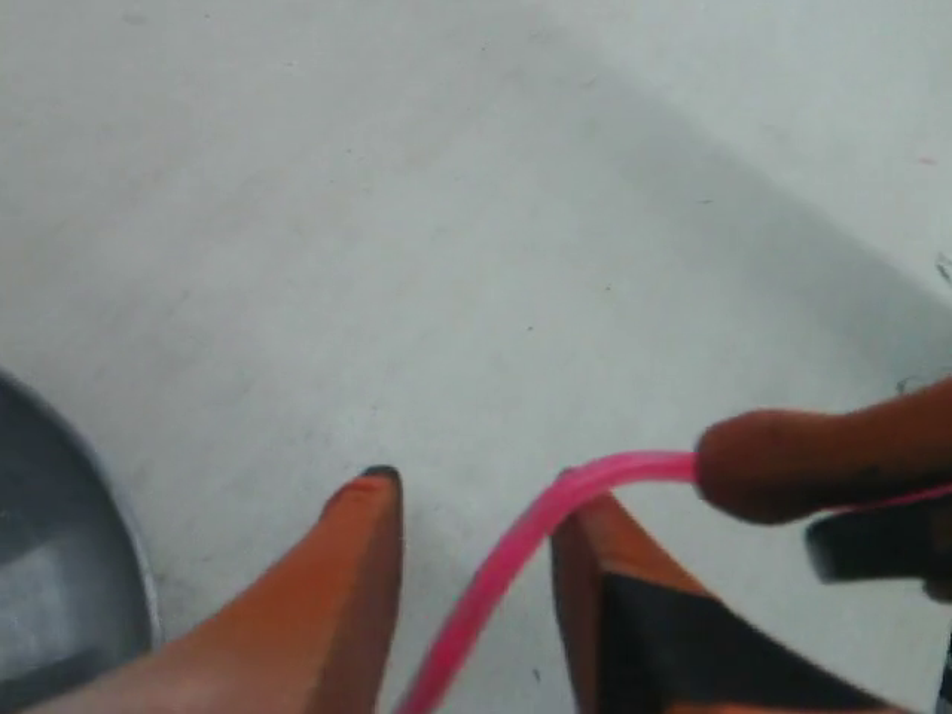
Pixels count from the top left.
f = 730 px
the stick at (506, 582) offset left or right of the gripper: right by 1.0 cm
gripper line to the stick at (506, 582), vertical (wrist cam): down by 10.9 cm
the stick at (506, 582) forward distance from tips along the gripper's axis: 11.5 cm
